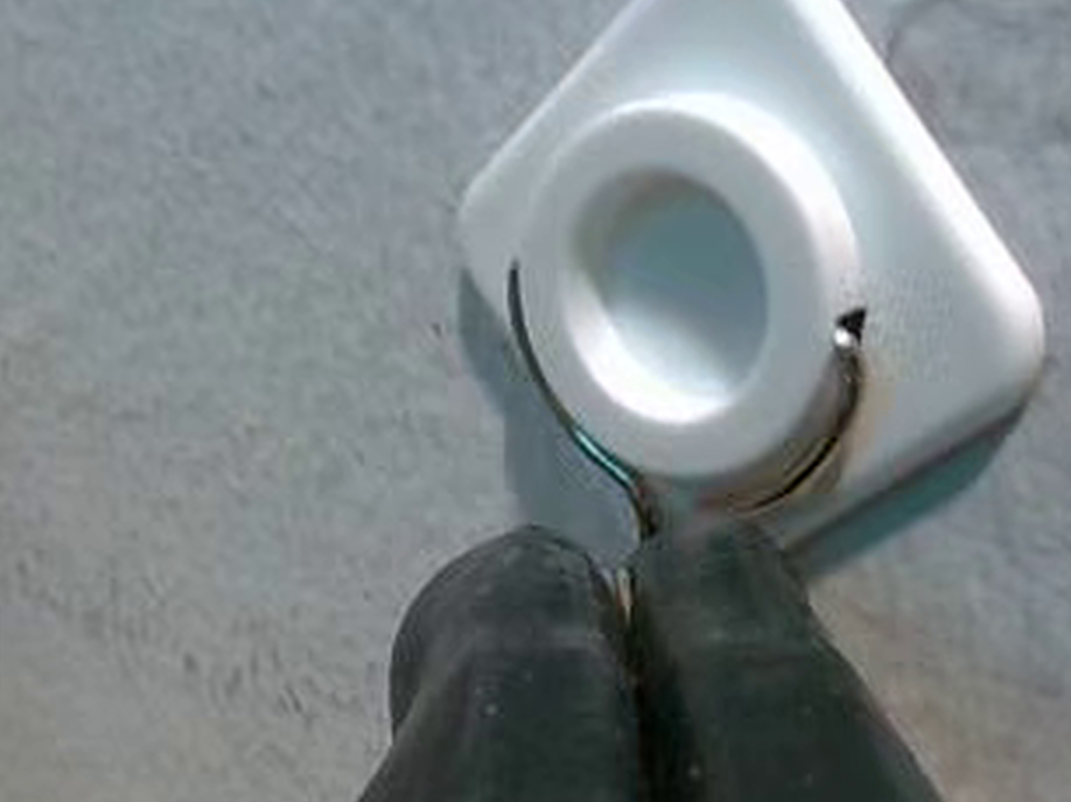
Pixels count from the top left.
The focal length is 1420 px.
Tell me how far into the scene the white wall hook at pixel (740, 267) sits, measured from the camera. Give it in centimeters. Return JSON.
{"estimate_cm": 10.8}

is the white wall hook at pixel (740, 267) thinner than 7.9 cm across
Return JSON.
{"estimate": true}

